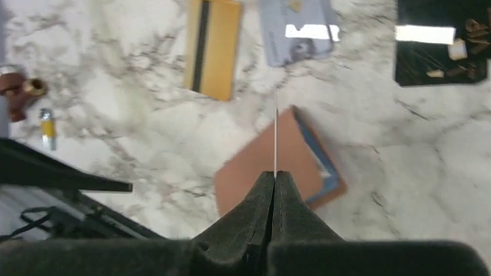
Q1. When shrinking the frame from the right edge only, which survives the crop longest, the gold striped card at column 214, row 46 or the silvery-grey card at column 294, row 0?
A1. the gold striped card

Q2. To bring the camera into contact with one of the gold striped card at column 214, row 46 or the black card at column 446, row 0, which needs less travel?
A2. the black card

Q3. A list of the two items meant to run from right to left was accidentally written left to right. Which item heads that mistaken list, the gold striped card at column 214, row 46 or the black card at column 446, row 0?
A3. the gold striped card

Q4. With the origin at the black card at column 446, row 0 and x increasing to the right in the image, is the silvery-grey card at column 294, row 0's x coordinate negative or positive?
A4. negative

